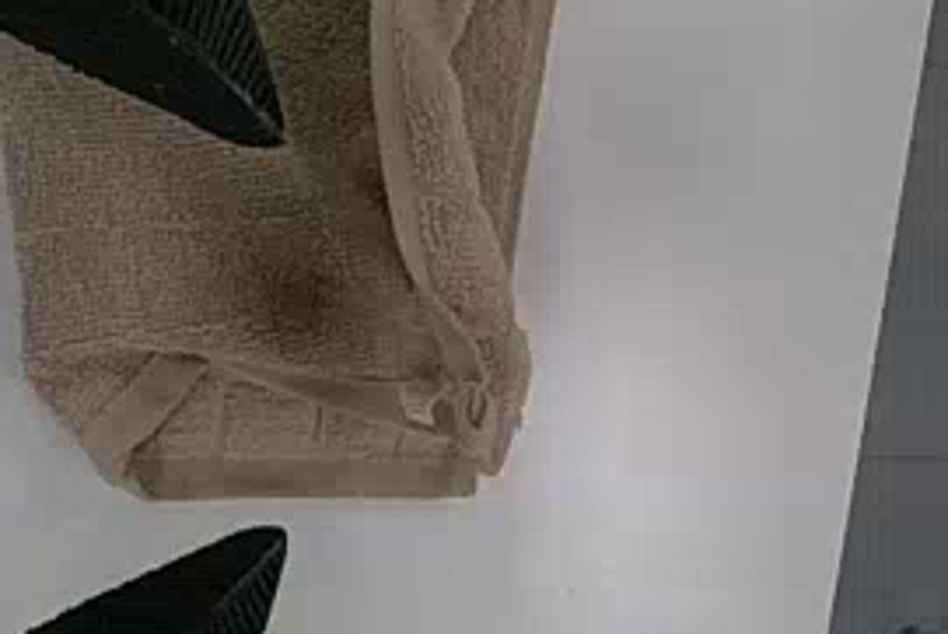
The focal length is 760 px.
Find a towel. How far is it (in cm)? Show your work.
Location: (278, 345)
Edges: (12, 208), (519, 208)
Span in pixels = 519 - 12 = 507 px
Actual span ~ 14.7 cm
Depth = focal length * actual span / span in pixels = 760 * 14.7 / 507 = 22.0 cm
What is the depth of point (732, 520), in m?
0.348
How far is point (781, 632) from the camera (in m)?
0.373
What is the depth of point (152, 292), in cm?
21.5
